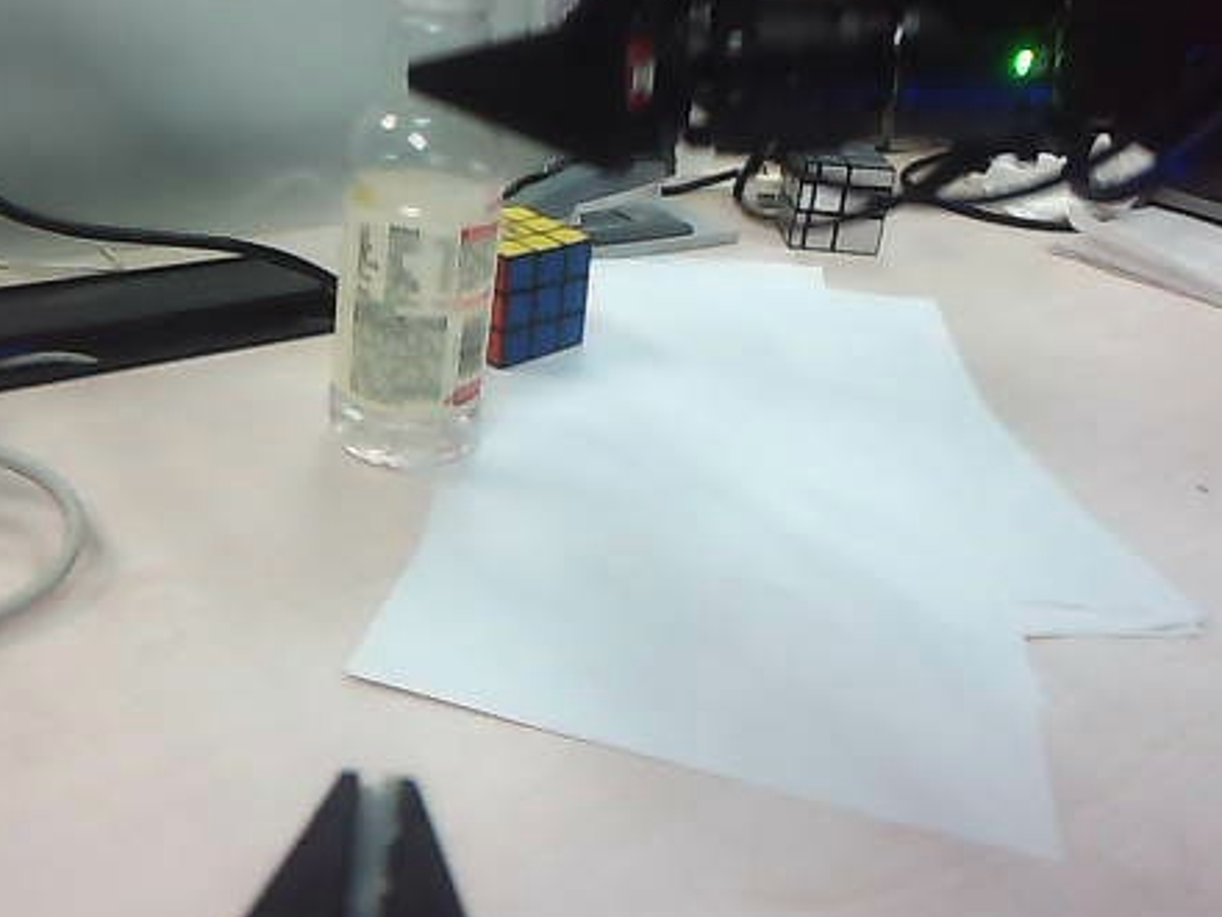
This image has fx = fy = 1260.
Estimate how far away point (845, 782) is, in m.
0.36
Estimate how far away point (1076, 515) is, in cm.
51.7
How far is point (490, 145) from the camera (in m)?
0.49
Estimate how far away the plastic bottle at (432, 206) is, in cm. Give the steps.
Physical size ≈ 5.7 cm
Edge pixels: (348, 199), (498, 212)
Size in the image = √((498 - 348)² + (212 - 199)²) = 151 px
Distance from the camera = focal length · physical size / size in the image = 1260 · 5.7 / 151 = 47.6 cm
